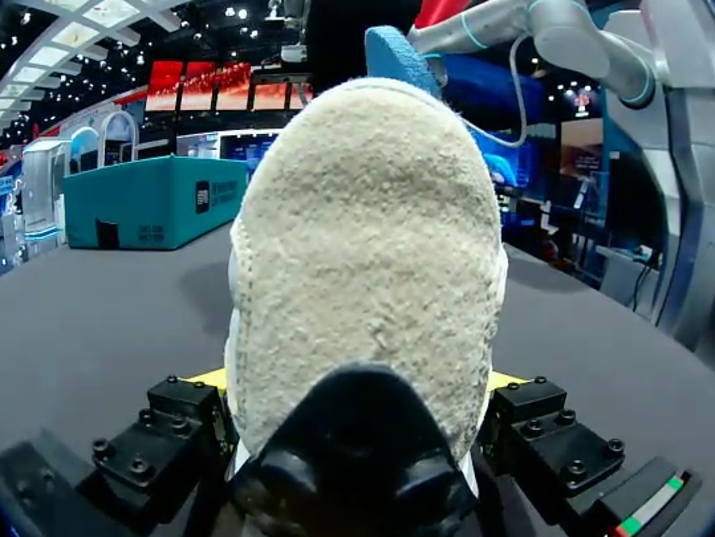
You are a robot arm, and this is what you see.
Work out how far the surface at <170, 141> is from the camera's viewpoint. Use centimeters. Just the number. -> 432.8
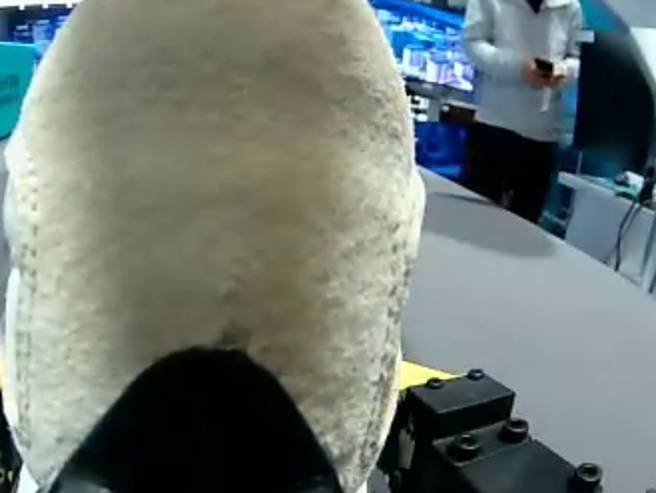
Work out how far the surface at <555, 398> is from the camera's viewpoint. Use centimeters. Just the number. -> 15.8
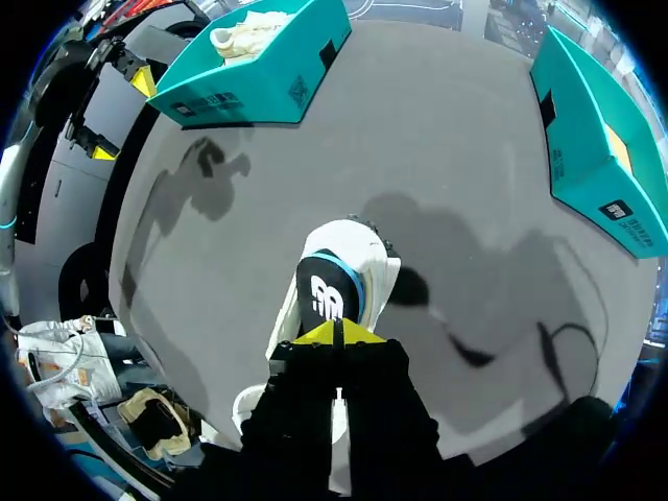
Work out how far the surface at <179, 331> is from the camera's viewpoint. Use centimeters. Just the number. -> 32.1
